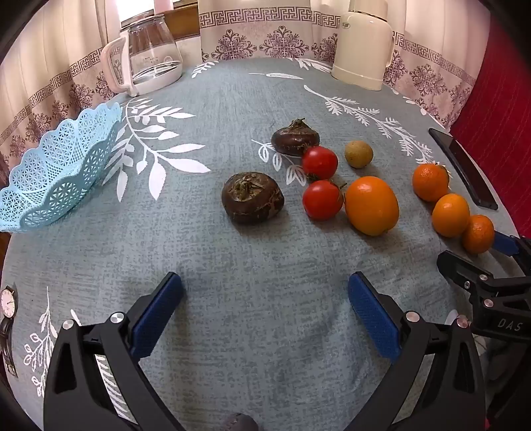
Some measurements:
Compared to the dark wrinkled fruit at (251, 196), is the pink handle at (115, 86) down or up on screen? Return JSON.
=> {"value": "up"}
Direction check: does moving the dark wrinkled fruit at (251, 196) to the pink handle mean going left or right in the image? Return JSON.
=> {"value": "left"}
is the dark wrinkled fruit at (251, 196) less than 19 millimetres across
Return JSON.
=> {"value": false}
The pink handle is fixed. To meet it, should the dark wrinkled fruit at (251, 196) go farther from the camera or closer to the camera? Reply with one of those two words. Return JSON.
=> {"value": "farther"}
